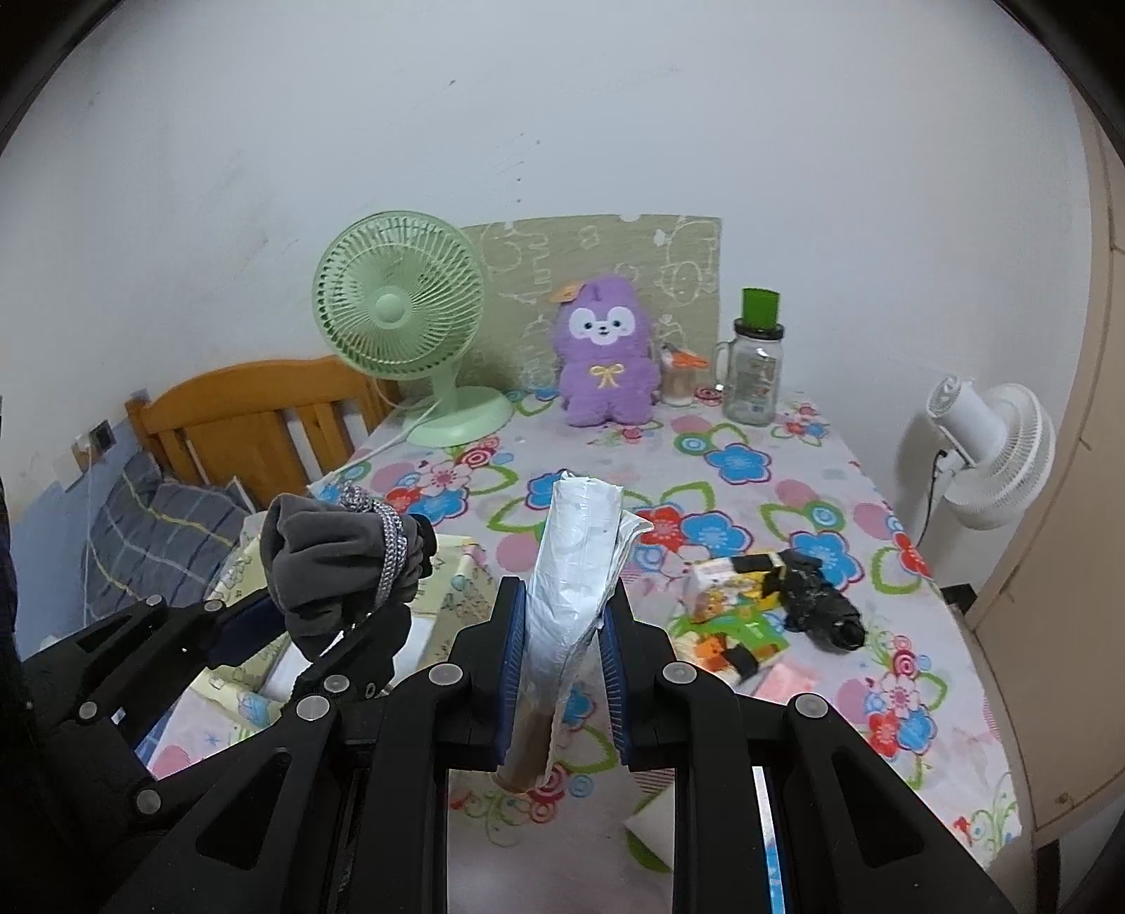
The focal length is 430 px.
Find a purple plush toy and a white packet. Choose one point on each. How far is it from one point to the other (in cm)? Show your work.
Purple plush toy: pixel (611, 379), depth ≈ 56.1 cm
White packet: pixel (588, 534), depth ≈ 10.8 cm
Difference across the image ≈ 16.1 cm
Depth difference = 56.1 - 10.8 = 45.3 cm
Distance = √(difference across the image² + depth difference²) = √(16.1² + 45.3²) = 48.1 cm
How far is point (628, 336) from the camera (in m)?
0.563
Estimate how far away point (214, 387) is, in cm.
72.8
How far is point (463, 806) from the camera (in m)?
0.211
